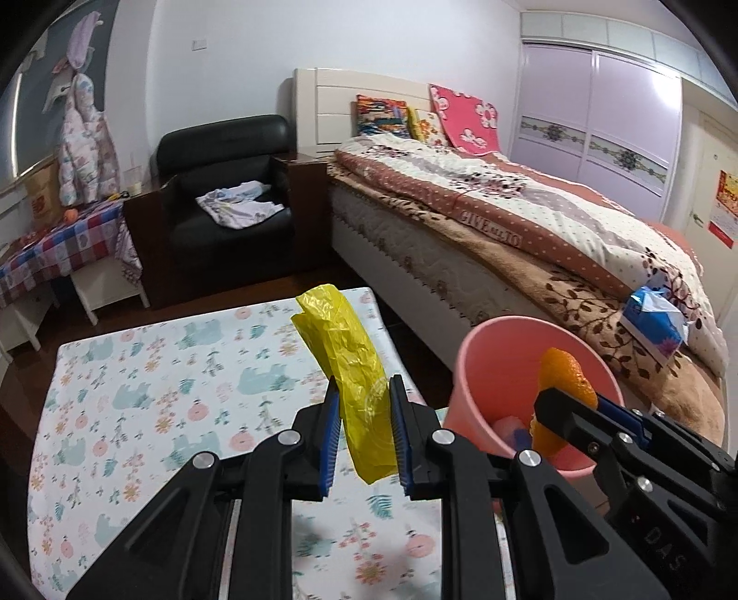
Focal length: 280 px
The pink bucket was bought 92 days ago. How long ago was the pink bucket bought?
The pink bucket was bought 92 days ago.
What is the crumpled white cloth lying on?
The crumpled white cloth is lying on the black armchair.
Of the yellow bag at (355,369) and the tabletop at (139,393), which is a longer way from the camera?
The tabletop.
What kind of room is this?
It is a bedroom.
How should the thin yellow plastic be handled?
Hold it firmly but gently, without pulling hard, so that it doesn't slip or tear.
